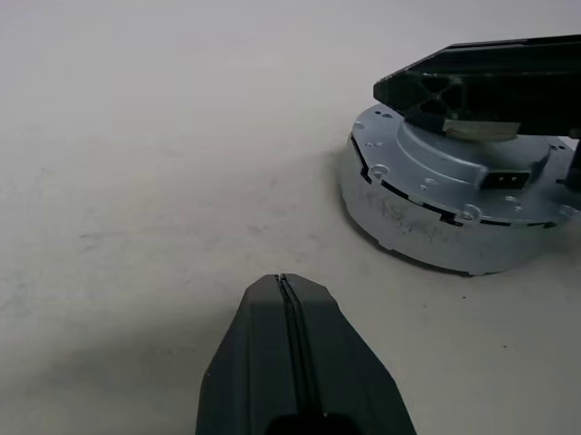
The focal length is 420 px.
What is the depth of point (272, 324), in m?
0.072
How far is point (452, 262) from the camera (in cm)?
15.5
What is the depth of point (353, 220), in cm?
17.7
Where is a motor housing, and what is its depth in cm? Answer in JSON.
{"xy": [454, 204], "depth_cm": 14.4}
